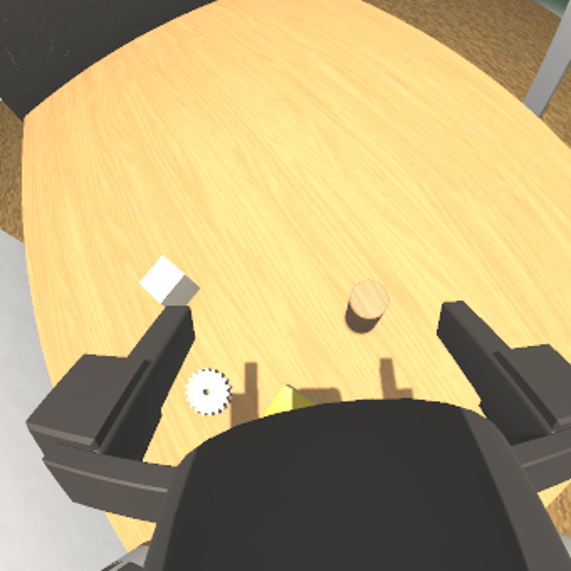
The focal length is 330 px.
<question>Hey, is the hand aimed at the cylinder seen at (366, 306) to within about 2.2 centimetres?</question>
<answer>No</answer>
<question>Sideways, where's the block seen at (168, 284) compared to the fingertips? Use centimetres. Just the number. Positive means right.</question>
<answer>-11.0</answer>
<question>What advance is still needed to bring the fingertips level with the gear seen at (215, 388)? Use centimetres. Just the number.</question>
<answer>9.9</answer>
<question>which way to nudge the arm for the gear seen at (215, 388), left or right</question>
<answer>left</answer>
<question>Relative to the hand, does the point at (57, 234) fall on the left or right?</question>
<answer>left</answer>
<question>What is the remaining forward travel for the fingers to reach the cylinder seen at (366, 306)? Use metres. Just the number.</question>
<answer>0.091</answer>
